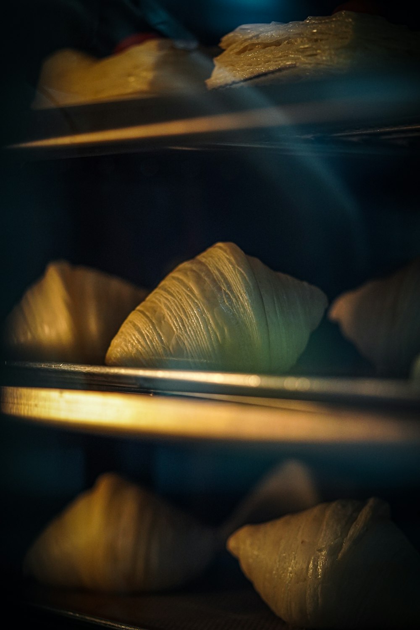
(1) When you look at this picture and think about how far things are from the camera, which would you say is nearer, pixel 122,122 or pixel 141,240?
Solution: Pixel 122,122
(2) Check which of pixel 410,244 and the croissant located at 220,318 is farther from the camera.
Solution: Pixel 410,244
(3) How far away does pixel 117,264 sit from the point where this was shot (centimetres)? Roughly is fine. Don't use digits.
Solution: Sixty-two centimetres
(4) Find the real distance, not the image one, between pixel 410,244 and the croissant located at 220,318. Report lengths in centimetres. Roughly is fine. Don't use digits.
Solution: Fifteen centimetres
